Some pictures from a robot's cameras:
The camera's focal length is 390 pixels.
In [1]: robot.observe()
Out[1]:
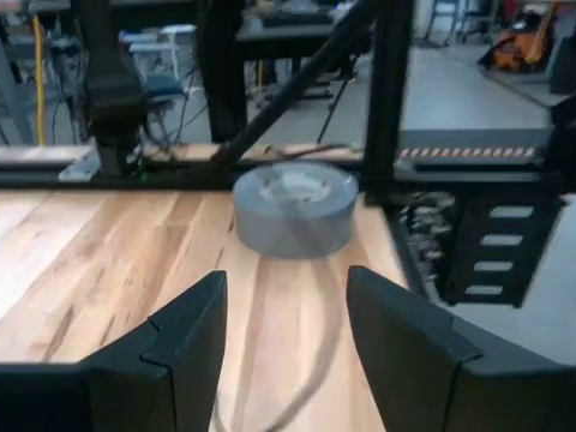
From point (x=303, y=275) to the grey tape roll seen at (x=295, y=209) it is 0.068 metres.
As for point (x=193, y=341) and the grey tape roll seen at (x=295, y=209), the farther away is the grey tape roll seen at (x=295, y=209).
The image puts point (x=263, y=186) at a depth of 0.453 metres.
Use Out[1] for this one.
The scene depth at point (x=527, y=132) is 2.757 metres.
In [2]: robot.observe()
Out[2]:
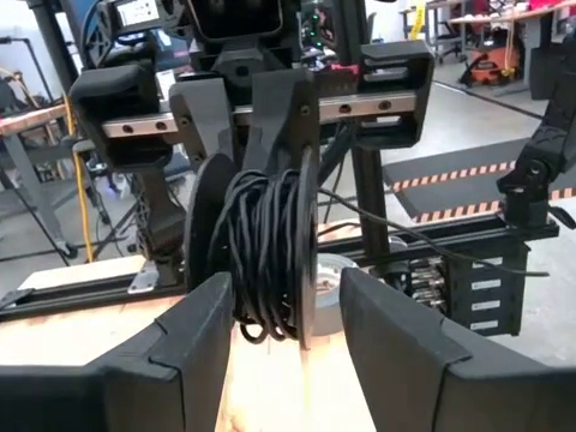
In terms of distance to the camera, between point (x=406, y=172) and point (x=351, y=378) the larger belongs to point (x=406, y=172).
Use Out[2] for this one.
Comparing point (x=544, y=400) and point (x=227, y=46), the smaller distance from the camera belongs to point (x=544, y=400).
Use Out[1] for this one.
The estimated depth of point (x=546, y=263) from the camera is 1.636 metres.
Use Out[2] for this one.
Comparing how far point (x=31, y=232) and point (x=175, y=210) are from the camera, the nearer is point (x=175, y=210).
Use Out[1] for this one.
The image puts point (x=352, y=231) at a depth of 0.447 metres.
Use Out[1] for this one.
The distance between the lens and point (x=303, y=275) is 0.392 metres.
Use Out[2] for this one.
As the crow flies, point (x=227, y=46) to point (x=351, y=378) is 0.416 metres.
